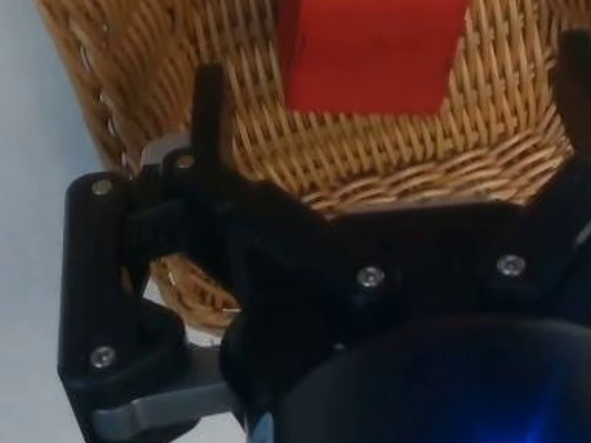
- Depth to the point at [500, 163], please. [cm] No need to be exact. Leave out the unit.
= 37
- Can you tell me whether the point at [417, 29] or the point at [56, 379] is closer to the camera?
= point at [417, 29]
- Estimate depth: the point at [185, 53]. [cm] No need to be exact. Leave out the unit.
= 33
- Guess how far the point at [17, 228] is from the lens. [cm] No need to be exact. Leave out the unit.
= 40
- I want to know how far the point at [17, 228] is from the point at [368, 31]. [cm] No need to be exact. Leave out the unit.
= 20
